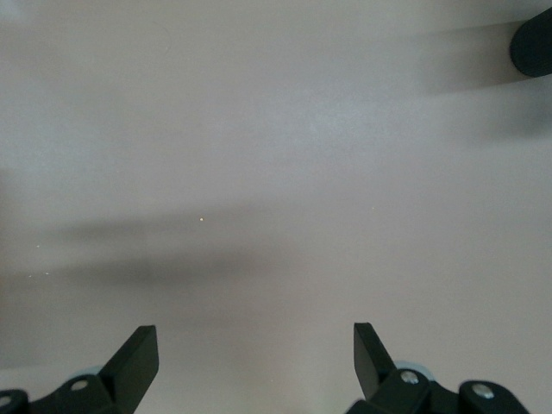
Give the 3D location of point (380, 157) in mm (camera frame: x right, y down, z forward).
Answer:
(179, -89, 582)

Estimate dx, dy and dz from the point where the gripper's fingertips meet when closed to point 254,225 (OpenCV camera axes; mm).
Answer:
(-32, -29, 442)

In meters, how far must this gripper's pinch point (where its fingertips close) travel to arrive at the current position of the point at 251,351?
0.53

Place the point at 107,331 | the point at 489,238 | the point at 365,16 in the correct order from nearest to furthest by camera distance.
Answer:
the point at 365,16 < the point at 489,238 < the point at 107,331

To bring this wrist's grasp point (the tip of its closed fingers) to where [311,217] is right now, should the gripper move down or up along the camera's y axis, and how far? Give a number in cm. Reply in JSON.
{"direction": "up", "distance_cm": 4.3}

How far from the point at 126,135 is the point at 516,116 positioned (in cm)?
67.6

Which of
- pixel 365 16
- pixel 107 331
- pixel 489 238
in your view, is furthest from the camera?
pixel 107 331

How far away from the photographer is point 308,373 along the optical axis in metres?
0.65

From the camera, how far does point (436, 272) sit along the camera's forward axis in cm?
61.3

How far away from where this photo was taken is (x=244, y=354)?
0.65 meters

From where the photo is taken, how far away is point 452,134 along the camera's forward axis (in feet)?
1.88

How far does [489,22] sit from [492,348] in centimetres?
58.6

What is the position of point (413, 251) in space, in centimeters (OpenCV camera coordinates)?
(24.7, 7.9, 60.8)

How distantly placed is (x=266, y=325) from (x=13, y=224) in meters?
0.51

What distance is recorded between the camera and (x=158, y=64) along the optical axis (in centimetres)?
56.4

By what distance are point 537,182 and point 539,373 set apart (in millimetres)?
372

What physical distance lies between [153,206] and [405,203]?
454 millimetres

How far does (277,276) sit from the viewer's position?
62.0 centimetres

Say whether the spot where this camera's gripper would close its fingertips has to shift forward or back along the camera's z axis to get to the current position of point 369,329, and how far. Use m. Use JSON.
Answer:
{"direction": "back", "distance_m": 0.018}

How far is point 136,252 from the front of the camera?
618mm

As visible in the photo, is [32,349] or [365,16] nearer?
[365,16]

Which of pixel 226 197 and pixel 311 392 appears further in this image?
pixel 311 392

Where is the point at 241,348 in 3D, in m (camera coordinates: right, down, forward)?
(-0.070, 0.272, 0.644)

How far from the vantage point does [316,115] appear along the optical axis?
1.879 ft

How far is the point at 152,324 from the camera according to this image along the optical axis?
25.16 inches

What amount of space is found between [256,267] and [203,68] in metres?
0.36

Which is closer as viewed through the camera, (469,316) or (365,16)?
(365,16)
